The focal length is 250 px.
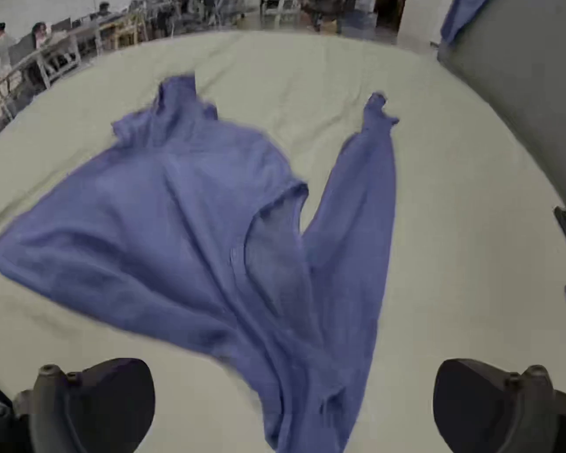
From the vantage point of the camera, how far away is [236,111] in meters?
0.402

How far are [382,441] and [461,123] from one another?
610mm

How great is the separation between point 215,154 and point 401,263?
0.260 metres

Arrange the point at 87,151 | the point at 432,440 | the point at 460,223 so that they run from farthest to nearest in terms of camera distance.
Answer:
the point at 87,151 → the point at 460,223 → the point at 432,440

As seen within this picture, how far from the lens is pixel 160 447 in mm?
127

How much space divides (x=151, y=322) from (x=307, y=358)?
138mm

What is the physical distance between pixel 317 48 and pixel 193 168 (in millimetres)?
725

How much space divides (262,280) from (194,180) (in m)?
0.149

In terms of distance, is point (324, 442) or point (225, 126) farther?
point (225, 126)

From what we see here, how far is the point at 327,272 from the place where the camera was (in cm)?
22.6

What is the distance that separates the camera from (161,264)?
0.223m

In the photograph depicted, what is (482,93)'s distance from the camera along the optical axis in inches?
23.41

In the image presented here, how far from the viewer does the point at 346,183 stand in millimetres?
296

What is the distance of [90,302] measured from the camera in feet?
0.643

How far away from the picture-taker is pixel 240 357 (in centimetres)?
17.8

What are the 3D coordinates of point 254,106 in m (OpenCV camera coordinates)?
(-0.051, -0.216, 0.415)

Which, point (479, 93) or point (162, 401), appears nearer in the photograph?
point (162, 401)

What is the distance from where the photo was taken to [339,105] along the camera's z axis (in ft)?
1.404

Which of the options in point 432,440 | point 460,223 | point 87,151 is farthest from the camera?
point 87,151

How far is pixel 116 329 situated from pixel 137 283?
49 millimetres

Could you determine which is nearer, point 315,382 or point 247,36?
point 315,382

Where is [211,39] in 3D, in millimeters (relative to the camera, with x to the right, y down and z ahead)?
(-308, -795, 844)

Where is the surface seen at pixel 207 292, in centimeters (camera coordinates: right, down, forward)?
(-6.8, 5.8, 21.0)
